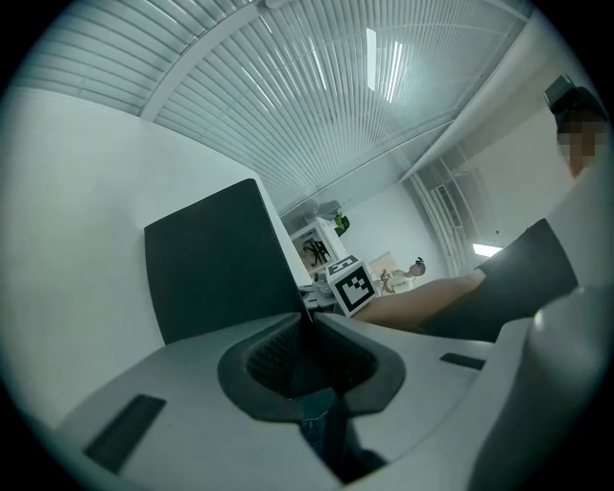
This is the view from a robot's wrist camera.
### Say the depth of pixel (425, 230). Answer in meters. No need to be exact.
3.61 meters

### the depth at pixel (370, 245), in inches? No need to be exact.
145 inches

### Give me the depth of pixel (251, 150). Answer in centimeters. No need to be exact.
53 centimeters

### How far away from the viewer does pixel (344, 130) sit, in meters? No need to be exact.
0.67 meters

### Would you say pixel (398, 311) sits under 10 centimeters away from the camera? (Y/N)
N

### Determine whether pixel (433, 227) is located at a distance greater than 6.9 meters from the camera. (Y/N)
N

